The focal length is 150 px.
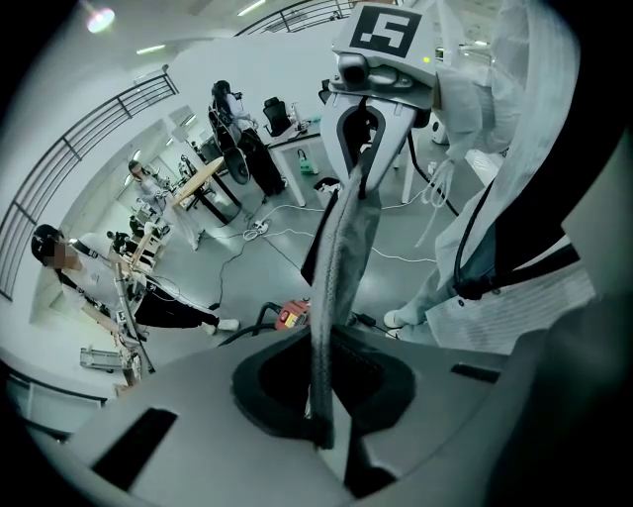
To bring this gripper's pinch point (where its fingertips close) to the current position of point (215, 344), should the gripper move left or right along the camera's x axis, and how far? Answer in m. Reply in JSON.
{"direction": "left", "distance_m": 1.051}

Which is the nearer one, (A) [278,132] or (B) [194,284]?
(B) [194,284]

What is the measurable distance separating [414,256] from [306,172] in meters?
2.073

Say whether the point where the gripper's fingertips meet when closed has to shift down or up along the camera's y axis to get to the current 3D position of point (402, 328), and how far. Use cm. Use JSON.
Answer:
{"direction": "down", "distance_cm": 44.6}

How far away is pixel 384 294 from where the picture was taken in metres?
1.069

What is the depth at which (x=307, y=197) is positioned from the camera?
1.957m

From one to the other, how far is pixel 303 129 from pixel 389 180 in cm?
120.4

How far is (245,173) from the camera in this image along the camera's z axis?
1701 millimetres

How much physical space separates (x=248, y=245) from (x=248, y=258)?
0.222m

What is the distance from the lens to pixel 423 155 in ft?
5.932

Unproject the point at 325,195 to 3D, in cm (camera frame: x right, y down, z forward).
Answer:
(8.5, -58.8, 147.3)

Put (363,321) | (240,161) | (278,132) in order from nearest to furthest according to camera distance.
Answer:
(363,321) < (240,161) < (278,132)

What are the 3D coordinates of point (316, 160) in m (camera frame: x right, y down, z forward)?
(-0.011, -1.701, 2.506)

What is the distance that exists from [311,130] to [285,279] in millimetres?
1445

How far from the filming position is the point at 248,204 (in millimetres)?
2370

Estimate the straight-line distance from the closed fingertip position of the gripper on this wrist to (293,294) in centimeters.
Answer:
123.4

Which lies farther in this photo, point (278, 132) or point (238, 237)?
point (278, 132)

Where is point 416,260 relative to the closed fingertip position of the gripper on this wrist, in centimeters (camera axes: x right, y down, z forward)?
(81.8, 1.4, 99.9)

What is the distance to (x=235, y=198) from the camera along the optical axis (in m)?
2.449

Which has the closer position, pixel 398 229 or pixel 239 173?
pixel 398 229

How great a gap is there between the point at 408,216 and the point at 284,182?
6.309ft

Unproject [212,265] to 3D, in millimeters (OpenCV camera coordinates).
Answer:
(-1461, 182, 1817)

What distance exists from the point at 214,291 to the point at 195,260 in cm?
93.0

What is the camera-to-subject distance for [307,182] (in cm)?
217.2

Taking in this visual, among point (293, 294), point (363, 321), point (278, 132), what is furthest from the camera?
point (278, 132)

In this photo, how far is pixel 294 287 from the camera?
4.303 feet

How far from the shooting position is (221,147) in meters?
1.340
